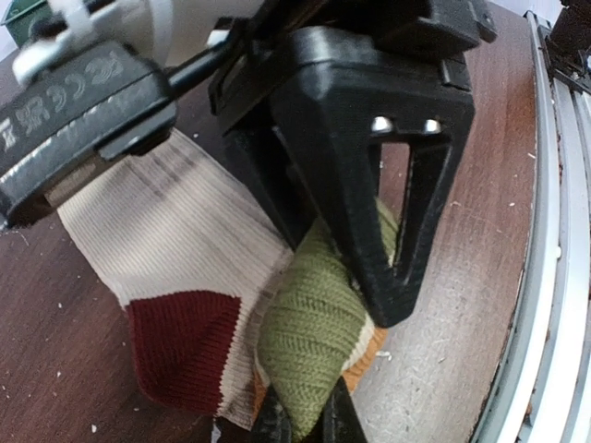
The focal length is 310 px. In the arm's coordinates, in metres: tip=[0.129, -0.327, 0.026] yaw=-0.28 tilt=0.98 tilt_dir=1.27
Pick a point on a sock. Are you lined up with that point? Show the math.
Sock: pixel (319, 332)
Going straight down, the gripper lands at: (305, 390)
Error right in the image ≈ 0.002 m
Error up in the image ≈ 0.013 m
Image right, in the arm's axes = (cos(yaw), sin(yaw)) = (cos(-0.28), sin(-0.28)) = (0.961, -0.276)
Image up, in the arm's axes = (-sin(yaw), cos(yaw)) = (0.276, 0.961)
Move = error right × image right + error up × image up = 0.002 × (0.961, -0.276) + 0.013 × (0.276, 0.961) = (0.006, 0.012) m
Target = tip + move = (0.129, -0.327) + (0.006, 0.012) = (0.135, -0.315) m
Distance to move = √(0.006² + 0.012²) = 0.013 m
Lined up (within 0.02 m)? 0.013 < 0.02, so yes
